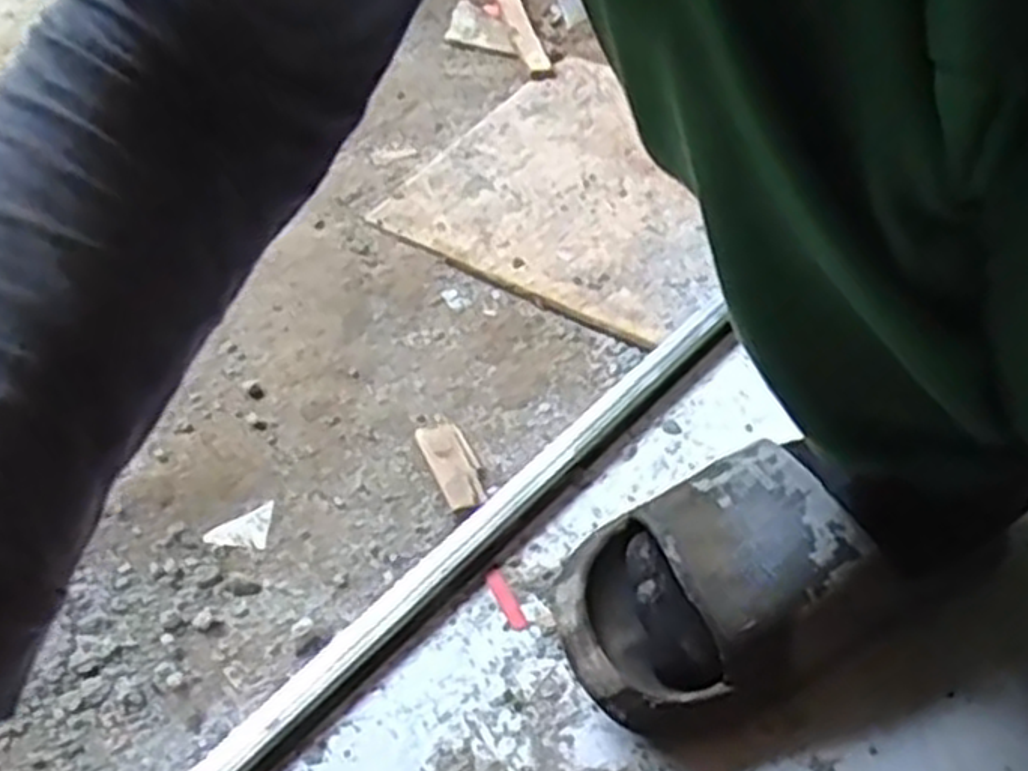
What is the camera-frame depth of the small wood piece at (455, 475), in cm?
67.3
